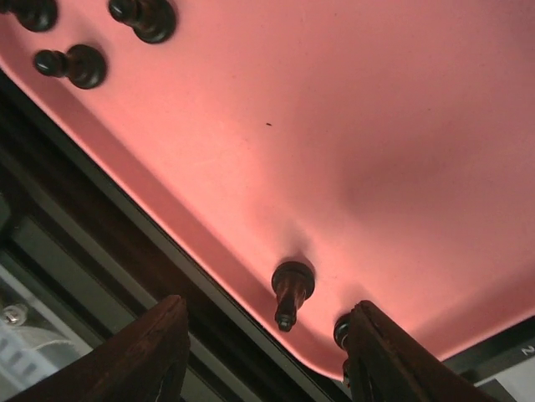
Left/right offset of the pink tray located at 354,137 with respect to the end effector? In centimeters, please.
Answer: 2.8cm to the right.
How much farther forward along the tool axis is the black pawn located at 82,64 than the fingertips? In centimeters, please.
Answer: Roughly 5.3cm.
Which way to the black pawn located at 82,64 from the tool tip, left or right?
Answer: Left, no doubt.
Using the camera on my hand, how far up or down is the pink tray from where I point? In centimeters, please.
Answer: About 4.2cm up.
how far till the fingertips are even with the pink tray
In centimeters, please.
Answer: Roughly 4.2cm ahead of the tips.
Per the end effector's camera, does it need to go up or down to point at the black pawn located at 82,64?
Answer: Shift up.
